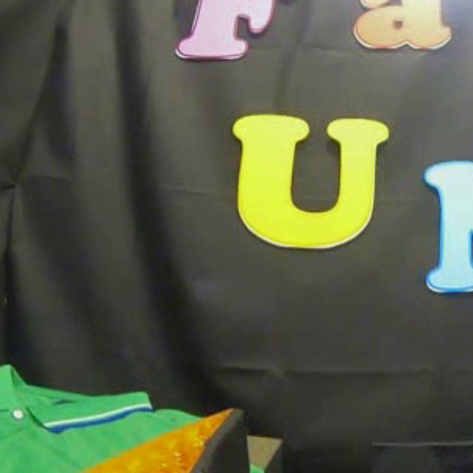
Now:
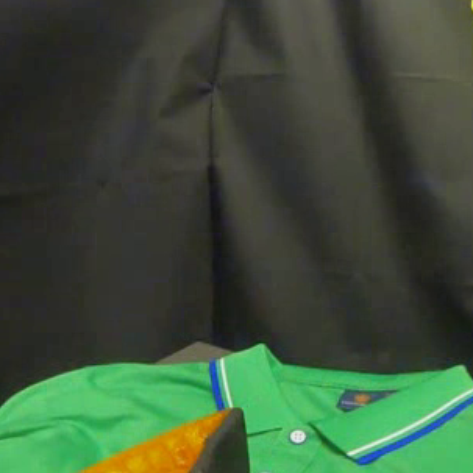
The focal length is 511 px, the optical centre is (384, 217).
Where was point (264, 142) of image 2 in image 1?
[51, 235]
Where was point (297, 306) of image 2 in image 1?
[77, 378]
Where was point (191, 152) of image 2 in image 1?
out of view
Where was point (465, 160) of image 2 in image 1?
[217, 262]
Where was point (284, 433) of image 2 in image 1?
[11, 418]
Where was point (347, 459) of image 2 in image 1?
[43, 435]
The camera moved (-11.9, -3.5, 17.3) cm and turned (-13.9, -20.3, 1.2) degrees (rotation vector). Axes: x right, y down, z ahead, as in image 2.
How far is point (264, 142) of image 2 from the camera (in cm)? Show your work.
Same point in image 1: (51, 235)
Lens distortion: too large to triangulate
Depth by eye ≈ 85.9 cm
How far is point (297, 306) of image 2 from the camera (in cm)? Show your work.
Same point in image 1: (77, 378)
Lens distortion: too large to triangulate
Depth by eye ≈ 90.7 cm
